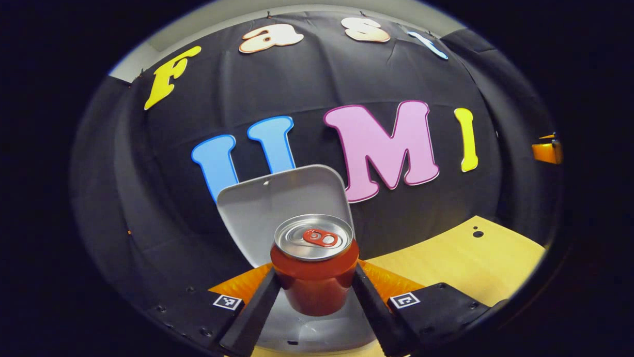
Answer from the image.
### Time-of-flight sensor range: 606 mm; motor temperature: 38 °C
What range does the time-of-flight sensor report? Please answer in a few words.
606 mm

### At what distance from the camera does the pop can at <315, 269> appear? Answer in centimetres. No need to be exact. Just the number.
8

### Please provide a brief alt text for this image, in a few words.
Robot gripper at a red drink can

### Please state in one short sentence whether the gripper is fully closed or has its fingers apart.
The gripper's fingers are apart, with an object between them.

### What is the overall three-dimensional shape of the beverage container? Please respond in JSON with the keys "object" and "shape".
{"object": "beverage container", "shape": "cylindrical"}

